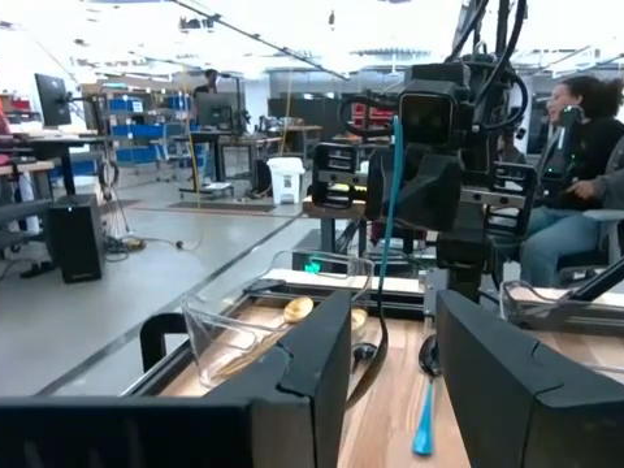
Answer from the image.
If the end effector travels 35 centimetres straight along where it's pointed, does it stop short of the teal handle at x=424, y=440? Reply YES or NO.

NO

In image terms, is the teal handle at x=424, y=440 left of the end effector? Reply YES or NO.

NO

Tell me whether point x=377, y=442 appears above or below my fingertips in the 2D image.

below

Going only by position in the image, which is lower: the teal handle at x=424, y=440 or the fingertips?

the teal handle at x=424, y=440

